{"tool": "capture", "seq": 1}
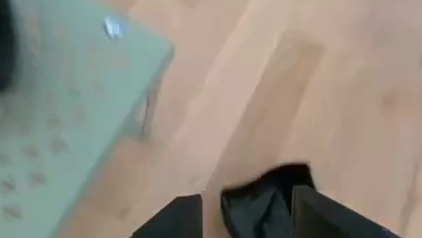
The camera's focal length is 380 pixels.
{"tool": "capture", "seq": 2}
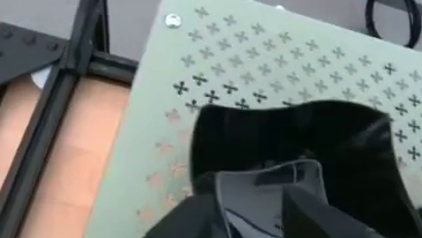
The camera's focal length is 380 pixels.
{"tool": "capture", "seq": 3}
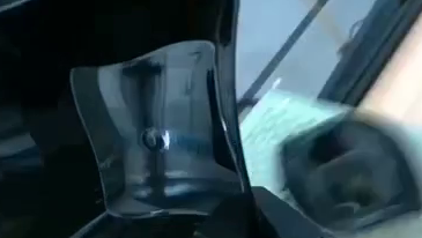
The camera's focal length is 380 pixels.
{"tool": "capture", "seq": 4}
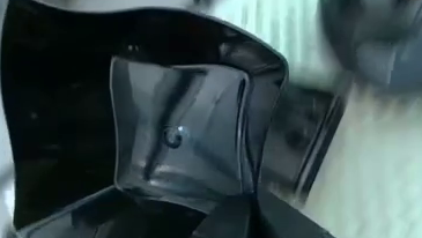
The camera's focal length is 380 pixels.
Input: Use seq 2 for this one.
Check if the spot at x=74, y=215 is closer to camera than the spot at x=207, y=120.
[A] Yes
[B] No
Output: B
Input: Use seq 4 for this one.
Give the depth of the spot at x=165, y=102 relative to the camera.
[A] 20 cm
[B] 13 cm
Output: B
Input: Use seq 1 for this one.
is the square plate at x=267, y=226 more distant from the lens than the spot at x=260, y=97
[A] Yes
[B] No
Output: B
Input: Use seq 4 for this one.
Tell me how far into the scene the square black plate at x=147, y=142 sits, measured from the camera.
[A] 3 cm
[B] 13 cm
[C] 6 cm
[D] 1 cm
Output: B
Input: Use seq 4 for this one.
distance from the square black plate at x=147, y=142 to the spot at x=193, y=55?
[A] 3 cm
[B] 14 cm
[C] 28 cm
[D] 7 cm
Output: A
